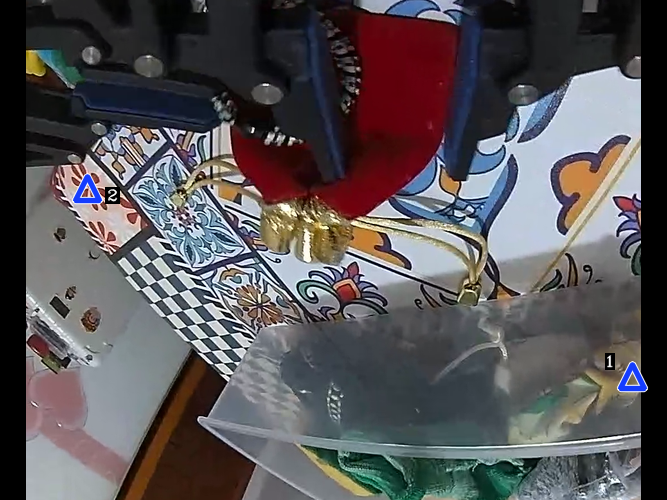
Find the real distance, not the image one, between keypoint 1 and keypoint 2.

12.2 in

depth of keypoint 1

3.6 in

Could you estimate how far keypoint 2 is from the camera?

9.2 in

